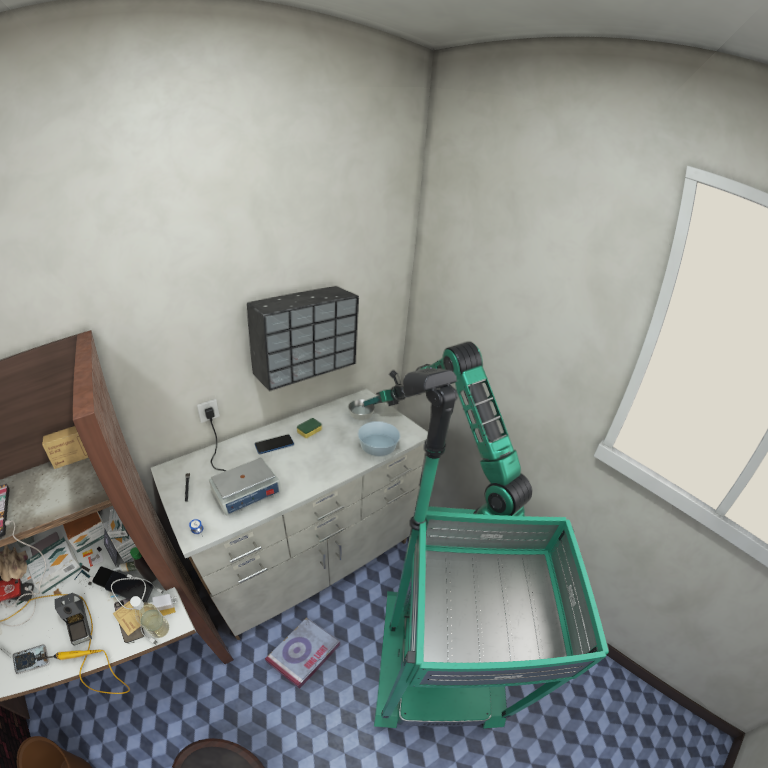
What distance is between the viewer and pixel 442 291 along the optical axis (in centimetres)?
167.6

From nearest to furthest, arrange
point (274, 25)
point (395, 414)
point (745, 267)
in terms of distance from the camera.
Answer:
point (745, 267), point (274, 25), point (395, 414)

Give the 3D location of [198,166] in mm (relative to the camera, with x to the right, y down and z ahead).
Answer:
(-582, -683, 955)

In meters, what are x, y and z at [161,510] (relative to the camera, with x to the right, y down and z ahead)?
(-0.974, 0.554, 1.398)

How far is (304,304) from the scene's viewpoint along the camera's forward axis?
4.281ft

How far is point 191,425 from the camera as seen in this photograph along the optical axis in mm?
1353

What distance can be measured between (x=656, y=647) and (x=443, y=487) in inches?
58.16

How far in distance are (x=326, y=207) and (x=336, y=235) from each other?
12.7 centimetres

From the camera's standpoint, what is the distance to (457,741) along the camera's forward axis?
3.524 feet

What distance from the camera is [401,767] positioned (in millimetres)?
970

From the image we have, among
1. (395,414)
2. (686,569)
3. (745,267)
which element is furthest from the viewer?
(395,414)

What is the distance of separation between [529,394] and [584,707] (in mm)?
1563

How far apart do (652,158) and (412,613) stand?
1.490 metres

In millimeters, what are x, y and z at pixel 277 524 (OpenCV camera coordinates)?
(-372, 490, 1225)

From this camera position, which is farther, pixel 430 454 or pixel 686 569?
pixel 686 569

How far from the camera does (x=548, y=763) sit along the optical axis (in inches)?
36.46

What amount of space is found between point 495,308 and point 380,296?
1.765 ft

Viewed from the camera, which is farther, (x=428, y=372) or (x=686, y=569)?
(x=686, y=569)

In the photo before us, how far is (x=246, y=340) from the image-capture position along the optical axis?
1.369 meters

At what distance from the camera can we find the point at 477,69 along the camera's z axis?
1.126 metres

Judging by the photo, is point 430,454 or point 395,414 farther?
point 395,414

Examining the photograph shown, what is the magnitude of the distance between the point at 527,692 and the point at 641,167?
2155mm

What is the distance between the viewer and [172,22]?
63.0 cm
